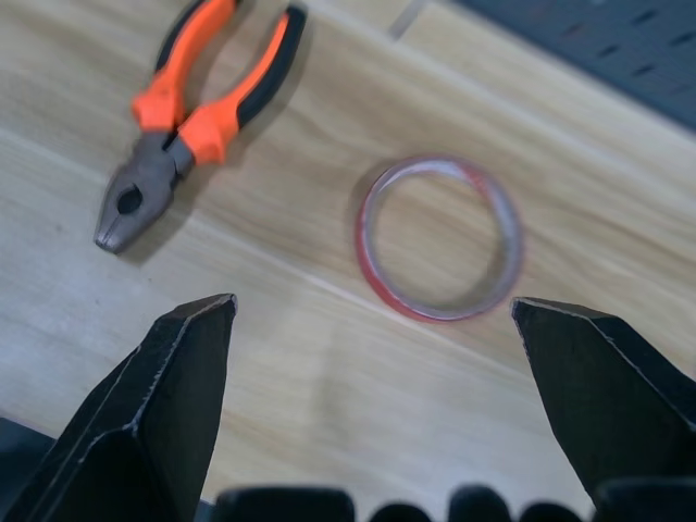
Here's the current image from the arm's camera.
Operator: Quick one: the point at (423, 143) or the point at (195, 338), which is farther out from the camera?
[A] the point at (195, 338) [B] the point at (423, 143)
Robot: [B]
Operator: How far into the scene is the point at (547, 271), counting from the camera?
[A] 990 mm [B] 219 mm [C] 362 mm [D] 599 mm
Robot: [B]
Operator: the point at (530, 99) or the point at (299, 440) nearer to camera
[A] the point at (299, 440) [B] the point at (530, 99)
Robot: [A]
Operator: Can you measure the point at (195, 338) to the point at (547, 271)?
[A] 403 mm [B] 833 mm [C] 94 mm [D] 195 mm
Robot: [D]
Operator: Estimate the camera's range to the point at (407, 63).
[A] 398 mm [B] 229 mm
Robot: [B]
Operator: How much distance separates the camera from the point at (449, 450)?
[A] 188 mm [B] 412 mm
Robot: [A]
